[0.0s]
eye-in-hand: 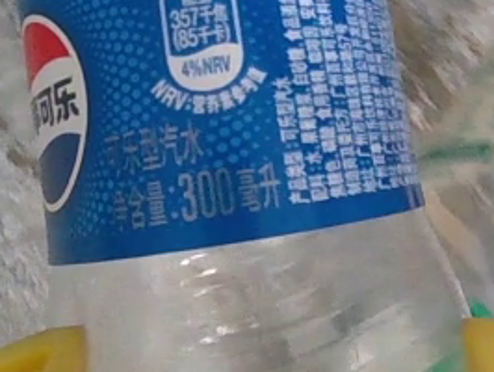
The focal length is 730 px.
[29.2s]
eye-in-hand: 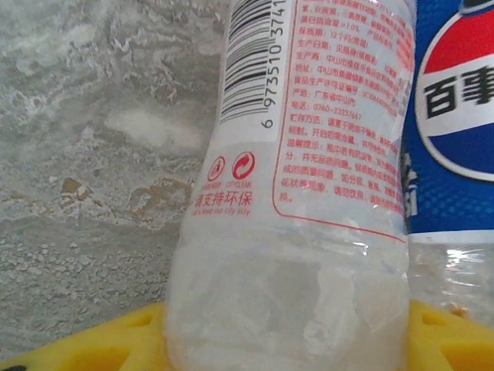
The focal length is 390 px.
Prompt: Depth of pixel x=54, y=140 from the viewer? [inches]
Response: 5.3in.

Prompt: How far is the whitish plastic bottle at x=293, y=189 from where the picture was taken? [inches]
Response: 2.9in.

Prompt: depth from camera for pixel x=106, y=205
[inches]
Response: 5.3in.

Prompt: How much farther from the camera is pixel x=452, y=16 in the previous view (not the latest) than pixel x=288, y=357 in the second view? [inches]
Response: 7.6in.

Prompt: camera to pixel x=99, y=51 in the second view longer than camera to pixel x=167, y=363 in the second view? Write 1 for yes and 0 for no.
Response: 1

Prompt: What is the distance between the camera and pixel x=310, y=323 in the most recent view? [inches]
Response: 2.7in.

